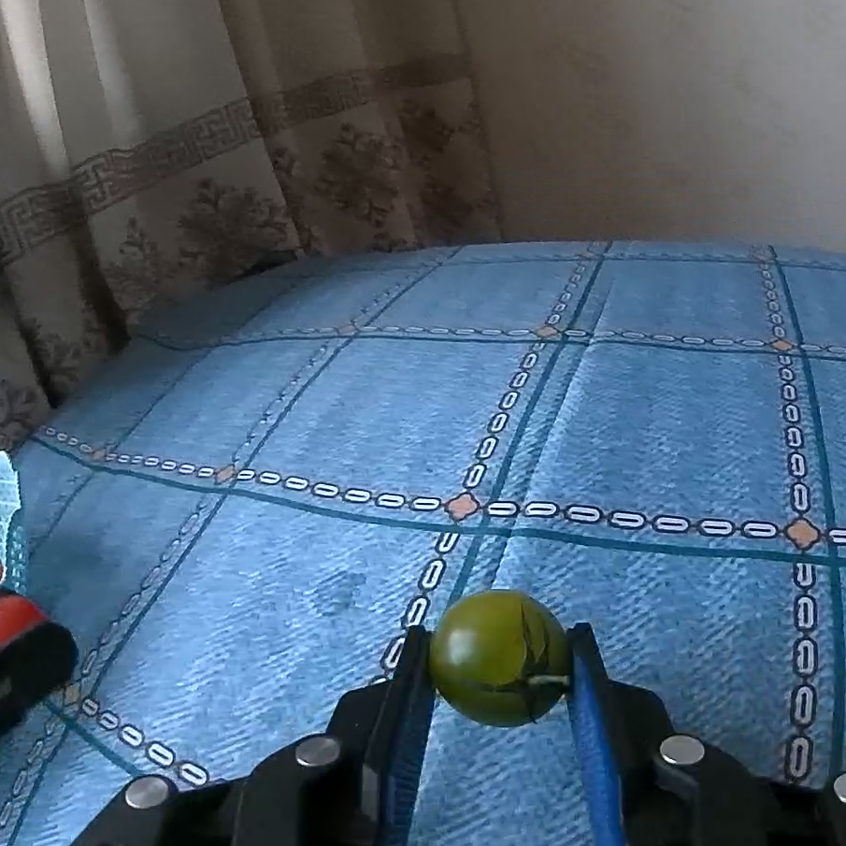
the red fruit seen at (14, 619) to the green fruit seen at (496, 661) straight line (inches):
4.9
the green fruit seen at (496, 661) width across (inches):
1.0
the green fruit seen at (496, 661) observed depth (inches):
3.9
